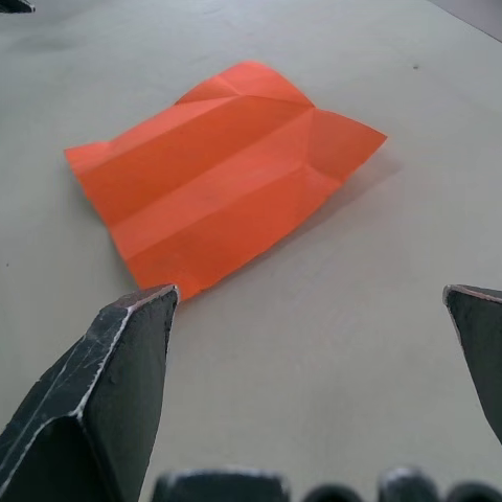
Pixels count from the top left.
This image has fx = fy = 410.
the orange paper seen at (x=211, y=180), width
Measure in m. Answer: 0.135m
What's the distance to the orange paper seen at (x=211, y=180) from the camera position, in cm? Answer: 22.0cm
